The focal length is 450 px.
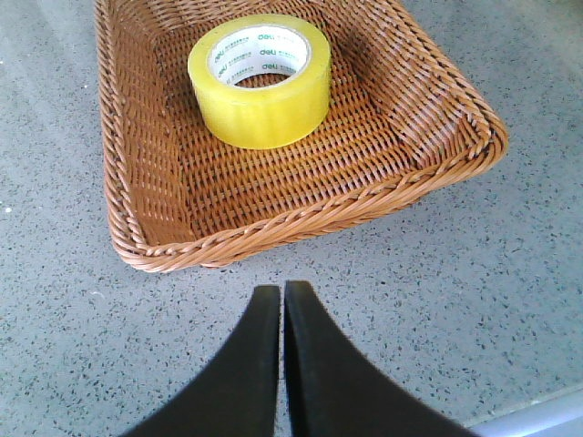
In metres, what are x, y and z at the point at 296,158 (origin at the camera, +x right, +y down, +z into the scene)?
(0.003, -0.031, 0.345)

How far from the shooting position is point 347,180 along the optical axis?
1.075ft

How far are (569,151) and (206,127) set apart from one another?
282 millimetres

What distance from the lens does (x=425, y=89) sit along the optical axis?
32.4 cm

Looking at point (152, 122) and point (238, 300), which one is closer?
point (238, 300)

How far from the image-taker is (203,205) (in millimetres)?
326

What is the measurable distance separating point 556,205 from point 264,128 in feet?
0.70

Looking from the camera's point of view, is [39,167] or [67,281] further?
[39,167]

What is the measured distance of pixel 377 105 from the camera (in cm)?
37.0

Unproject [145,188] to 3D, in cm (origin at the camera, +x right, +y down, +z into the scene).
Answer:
(-9.5, -0.7, 29.1)

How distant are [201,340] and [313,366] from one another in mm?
223

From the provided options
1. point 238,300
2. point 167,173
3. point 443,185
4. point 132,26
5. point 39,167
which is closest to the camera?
point 443,185

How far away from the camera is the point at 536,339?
0.26 meters

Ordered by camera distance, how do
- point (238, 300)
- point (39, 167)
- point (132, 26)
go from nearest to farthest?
point (238, 300) → point (39, 167) → point (132, 26)

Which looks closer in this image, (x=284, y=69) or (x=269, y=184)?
(x=269, y=184)

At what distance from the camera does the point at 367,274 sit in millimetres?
296

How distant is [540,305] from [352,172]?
14.8cm

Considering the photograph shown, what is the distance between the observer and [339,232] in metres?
0.32

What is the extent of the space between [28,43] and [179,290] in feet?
1.19

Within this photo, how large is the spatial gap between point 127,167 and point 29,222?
0.389ft

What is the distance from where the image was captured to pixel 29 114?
0.42 m

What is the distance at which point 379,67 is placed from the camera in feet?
1.21

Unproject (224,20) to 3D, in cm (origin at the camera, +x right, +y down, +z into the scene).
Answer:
(-7.0, -18.4, 46.4)
